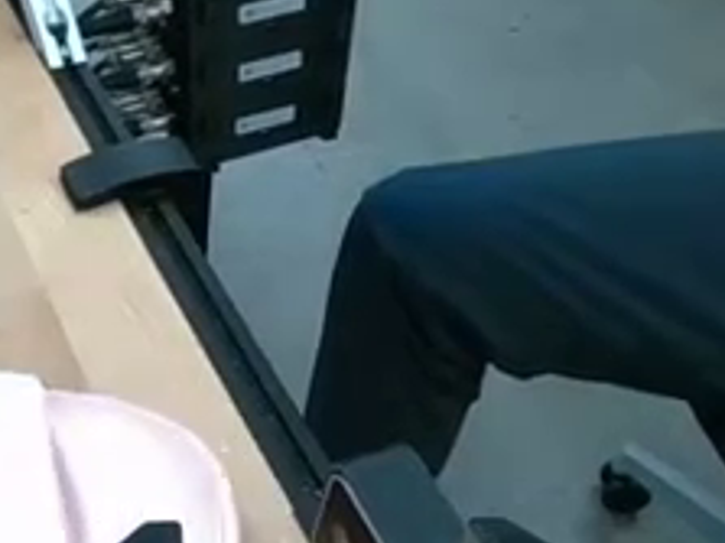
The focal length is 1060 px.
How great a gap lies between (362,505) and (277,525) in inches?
2.38

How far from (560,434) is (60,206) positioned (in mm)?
994

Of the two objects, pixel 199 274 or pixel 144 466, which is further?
pixel 199 274

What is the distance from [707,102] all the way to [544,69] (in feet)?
0.884

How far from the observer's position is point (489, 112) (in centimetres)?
179.3

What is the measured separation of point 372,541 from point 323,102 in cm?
48.9

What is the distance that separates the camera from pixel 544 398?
1363 millimetres

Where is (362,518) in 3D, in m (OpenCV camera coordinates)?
(-0.001, 0.068, 0.287)

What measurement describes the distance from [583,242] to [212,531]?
0.446 m

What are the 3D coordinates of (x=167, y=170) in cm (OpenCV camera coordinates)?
(-8.4, -4.3, 44.7)

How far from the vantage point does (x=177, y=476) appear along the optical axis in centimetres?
31.4

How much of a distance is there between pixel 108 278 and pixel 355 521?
0.168 meters

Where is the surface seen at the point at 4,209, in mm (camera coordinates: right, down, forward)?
(-150, -26, 431)

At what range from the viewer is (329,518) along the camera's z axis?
305mm

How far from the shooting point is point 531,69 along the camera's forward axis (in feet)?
6.176

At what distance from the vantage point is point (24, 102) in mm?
483

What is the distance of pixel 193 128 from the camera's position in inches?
27.52

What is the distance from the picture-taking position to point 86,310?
1.299 ft

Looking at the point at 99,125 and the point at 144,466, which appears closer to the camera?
the point at 144,466

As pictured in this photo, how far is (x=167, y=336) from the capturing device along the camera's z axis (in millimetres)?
392
